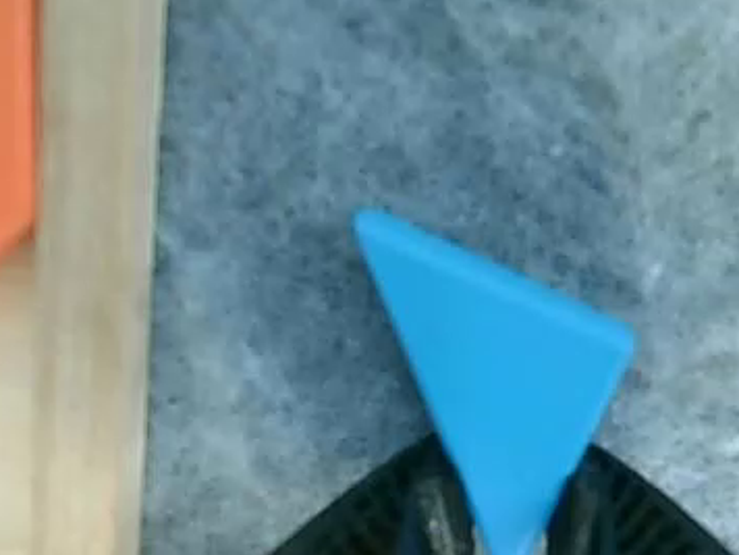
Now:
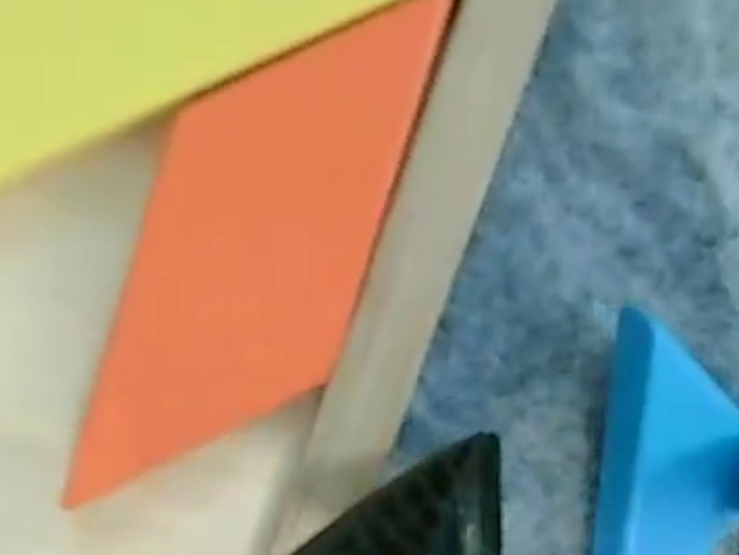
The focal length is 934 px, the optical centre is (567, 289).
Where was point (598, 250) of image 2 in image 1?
[314, 29]
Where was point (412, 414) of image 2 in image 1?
[162, 249]
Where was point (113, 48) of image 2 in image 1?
out of view
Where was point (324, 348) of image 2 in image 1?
[15, 186]
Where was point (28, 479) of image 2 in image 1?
out of view
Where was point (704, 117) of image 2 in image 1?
out of view
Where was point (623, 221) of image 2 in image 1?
out of view
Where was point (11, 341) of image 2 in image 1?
out of view
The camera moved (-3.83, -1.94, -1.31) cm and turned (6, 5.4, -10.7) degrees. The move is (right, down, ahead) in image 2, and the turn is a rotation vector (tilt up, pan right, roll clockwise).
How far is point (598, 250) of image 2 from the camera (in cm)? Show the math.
In image 1: (314, 29)
Lens distortion: small
Corrected for the turn = (314, 29) rotated by (-6, -5.4, 10.7) degrees = (270, 75)
Shift in x = 270 - 598 = -328 px
Pixels from centre = 270 - 567 = -297 px
Depth = (focal length * move right - pixels from centre * move ahead) / shift = (934 * (-3.83) - (-297) * (-1.31)) / (-328) = (-3577.22 - 389.07) / (-328) = -3966.29 / (-328) = 12.1 cm
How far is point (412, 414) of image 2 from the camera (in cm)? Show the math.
In image 1: (162, 249)
Lens distortion: small
Corrected for the turn = (162, 249) rotated by (-6, -5.4, 10.7) degrees = (61, 261)
Shift in x = 61 - 412 = -351 px
Pixels from centre = 61 - 567 = -506 px
Depth = (focal length * move right - pixels from centre * move ahead) / shift = (934 * (-3.83) - (-506) * (-1.31)) / (-351) = (-3577.22 - 662.86) / (-351) = -4240.08 / (-351) = 12.1 cm
